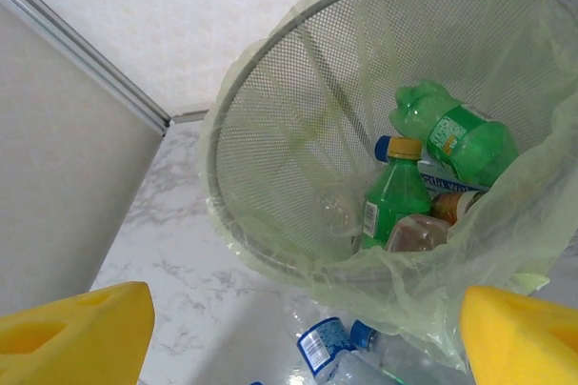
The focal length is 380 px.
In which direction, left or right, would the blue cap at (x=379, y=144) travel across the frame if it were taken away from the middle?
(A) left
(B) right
B
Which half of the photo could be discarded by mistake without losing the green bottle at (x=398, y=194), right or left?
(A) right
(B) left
B
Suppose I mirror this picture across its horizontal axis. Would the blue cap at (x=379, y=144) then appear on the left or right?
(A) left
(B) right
B
